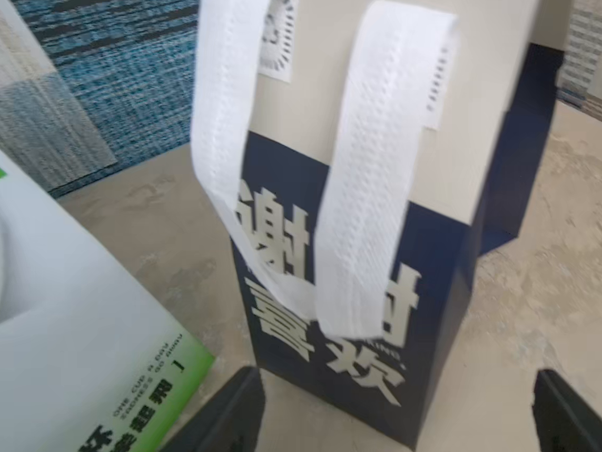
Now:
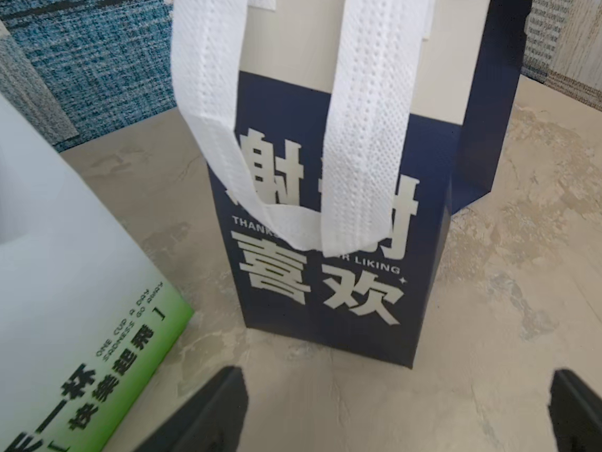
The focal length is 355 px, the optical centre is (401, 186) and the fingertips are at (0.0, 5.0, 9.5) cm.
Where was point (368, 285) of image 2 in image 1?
[369, 360]
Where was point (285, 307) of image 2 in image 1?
[292, 359]
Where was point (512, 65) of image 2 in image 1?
[543, 114]
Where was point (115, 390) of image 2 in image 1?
[132, 448]
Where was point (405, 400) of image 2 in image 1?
out of view
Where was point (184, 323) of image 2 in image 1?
[204, 372]
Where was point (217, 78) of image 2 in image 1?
[225, 159]
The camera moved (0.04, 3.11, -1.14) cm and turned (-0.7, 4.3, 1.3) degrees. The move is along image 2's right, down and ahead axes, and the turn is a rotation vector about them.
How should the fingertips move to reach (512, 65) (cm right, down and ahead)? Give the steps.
Match in image 1: (543, 114)
Lens distortion: small, but non-square pixels can throw off triangulation
Depth ≈ 24.8 cm
Right of the camera ≈ 7.8 cm
Down from the camera ≈ -7.9 cm
Offset = (right, down, depth) - fingertips = (7.8, -7.9, 24.8) - (0.0, 5.0, 9.5) = (7.8, -12.9, 15.3) cm
Between the fingers? no
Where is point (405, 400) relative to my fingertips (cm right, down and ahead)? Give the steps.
Match in image 1: out of view, so can't triangulate
Depth ≈ 23.1 cm
Right of the camera ≈ 0.3 cm
Down from the camera ≈ 13.1 cm
Offset = (right, down, depth) - fingertips = (0.3, 13.1, 23.1) - (0.0, 5.0, 9.5) = (0.3, 8.1, 13.6) cm
Between the fingers? no
